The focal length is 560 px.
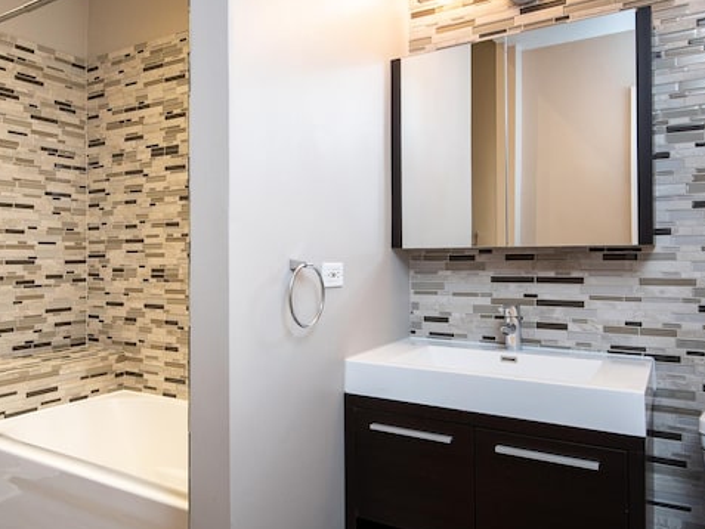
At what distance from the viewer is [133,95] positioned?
9.51 feet

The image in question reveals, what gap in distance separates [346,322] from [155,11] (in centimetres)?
202

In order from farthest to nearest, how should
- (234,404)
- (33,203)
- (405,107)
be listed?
(33,203)
(405,107)
(234,404)

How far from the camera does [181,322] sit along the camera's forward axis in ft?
9.08

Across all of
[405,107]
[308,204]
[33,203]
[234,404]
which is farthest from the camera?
[33,203]

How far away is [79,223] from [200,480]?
2.08 m

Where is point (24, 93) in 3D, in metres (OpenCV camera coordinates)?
(-1.68, -0.87, 2.80)

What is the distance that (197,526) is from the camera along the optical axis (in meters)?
1.50

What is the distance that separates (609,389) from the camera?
4.89 ft

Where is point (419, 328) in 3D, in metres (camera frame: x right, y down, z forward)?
(0.28, 0.27, 2.36)

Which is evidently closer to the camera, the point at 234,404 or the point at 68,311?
the point at 234,404

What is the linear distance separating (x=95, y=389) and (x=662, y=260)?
258 cm

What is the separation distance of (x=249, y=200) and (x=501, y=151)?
1.02 metres

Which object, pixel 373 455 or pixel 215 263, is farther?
pixel 373 455

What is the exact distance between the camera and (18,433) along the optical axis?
2360mm

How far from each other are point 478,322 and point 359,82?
103 centimetres

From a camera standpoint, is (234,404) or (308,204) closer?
(234,404)

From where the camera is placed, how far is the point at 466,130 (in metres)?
2.11

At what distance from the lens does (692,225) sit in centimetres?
180

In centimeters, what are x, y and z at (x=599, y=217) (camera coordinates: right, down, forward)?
(82, -16, 186)

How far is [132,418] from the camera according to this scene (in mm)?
2745

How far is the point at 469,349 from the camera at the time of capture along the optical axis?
7.00ft

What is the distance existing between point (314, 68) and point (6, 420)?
77.9 inches
